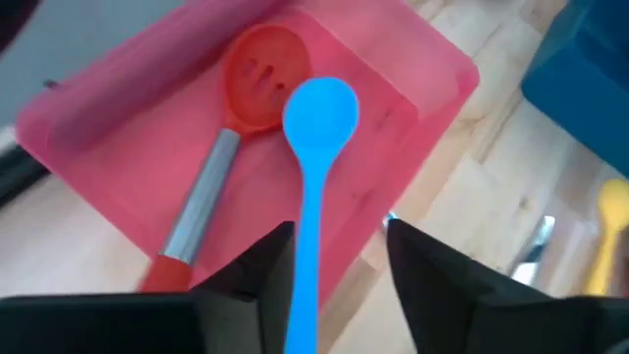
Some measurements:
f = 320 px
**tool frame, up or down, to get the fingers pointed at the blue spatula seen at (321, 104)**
up

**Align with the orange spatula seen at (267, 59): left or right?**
left

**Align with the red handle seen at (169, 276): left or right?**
left

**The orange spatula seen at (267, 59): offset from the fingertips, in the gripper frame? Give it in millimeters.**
left by 51 mm, up by 59 mm and forward by 187 mm

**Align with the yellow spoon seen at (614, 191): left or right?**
right

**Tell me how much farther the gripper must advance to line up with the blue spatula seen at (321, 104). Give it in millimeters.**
156 mm

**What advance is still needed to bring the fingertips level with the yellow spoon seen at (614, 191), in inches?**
8.2 in

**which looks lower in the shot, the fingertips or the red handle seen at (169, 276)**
the red handle seen at (169, 276)

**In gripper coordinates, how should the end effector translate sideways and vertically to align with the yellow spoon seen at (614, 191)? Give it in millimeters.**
right by 298 mm and down by 67 mm

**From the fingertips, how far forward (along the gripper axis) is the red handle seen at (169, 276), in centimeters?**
1.8 cm

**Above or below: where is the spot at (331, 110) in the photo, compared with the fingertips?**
above

